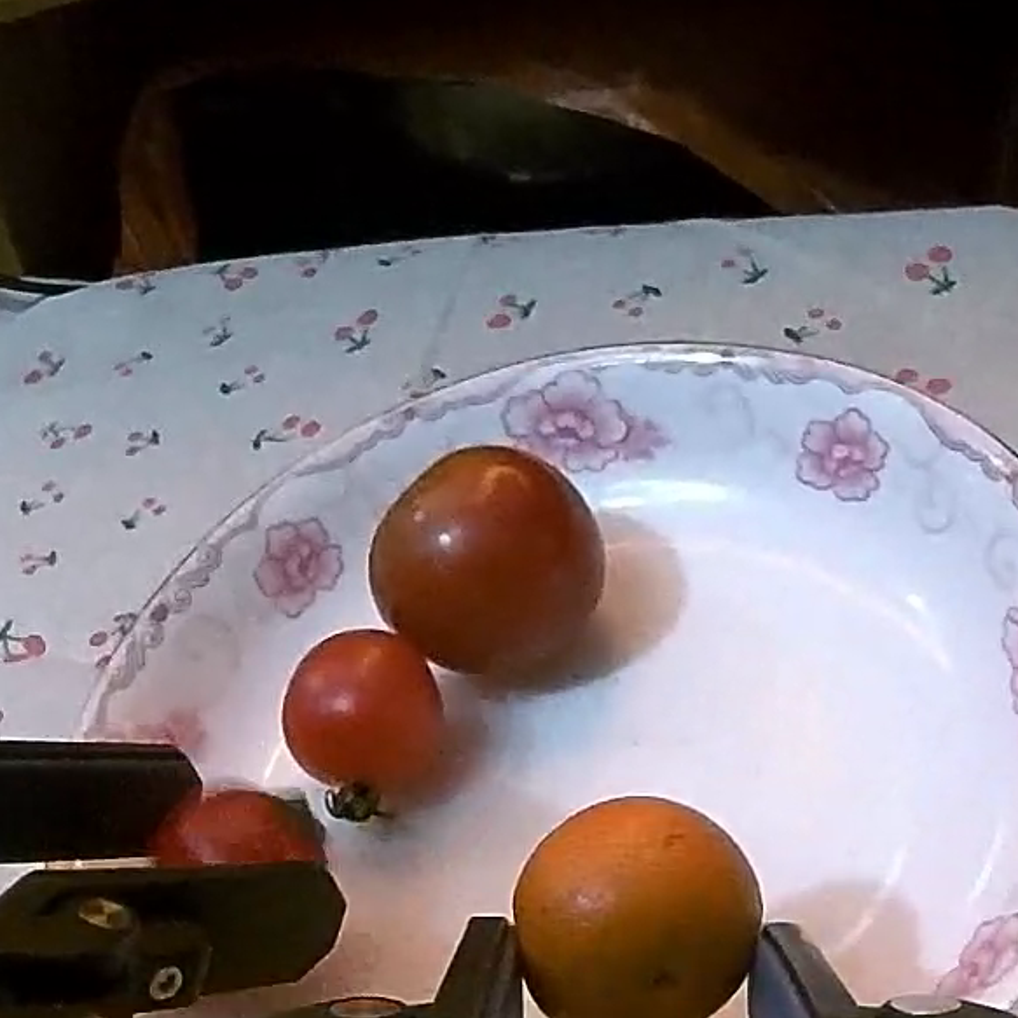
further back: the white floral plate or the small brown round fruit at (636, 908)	white floral plate
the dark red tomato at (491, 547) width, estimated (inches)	1.6
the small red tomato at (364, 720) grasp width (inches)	1.1
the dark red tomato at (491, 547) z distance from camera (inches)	8.7
